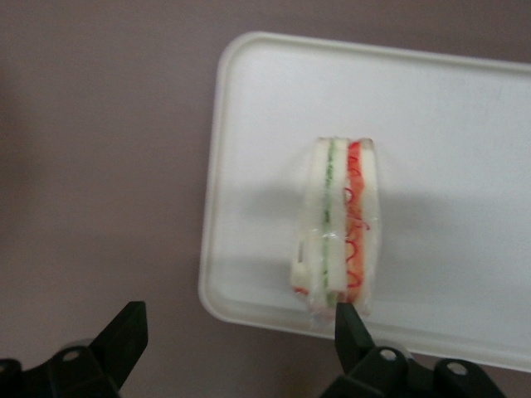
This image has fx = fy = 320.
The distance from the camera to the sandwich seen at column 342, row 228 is 22.4 centimetres.
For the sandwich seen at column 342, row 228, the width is 5.7 centimetres.
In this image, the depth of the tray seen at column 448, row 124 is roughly 27.5 centimetres.
